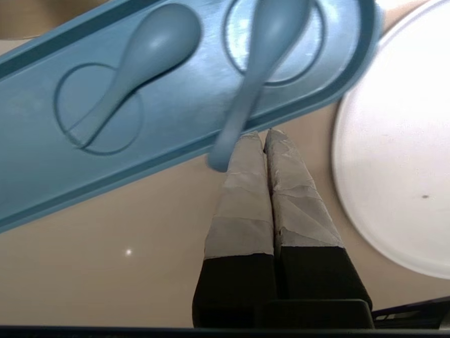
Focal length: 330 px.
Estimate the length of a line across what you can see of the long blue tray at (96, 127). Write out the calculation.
Real size: about 12.3 cm
Opposite edges: (57, 28), (119, 186)
Size in the image = sqrt((119 - 57)^2 + (186 - 28)^2) = 170 px
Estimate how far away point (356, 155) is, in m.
0.28
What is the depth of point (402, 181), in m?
0.28
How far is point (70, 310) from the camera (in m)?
0.34
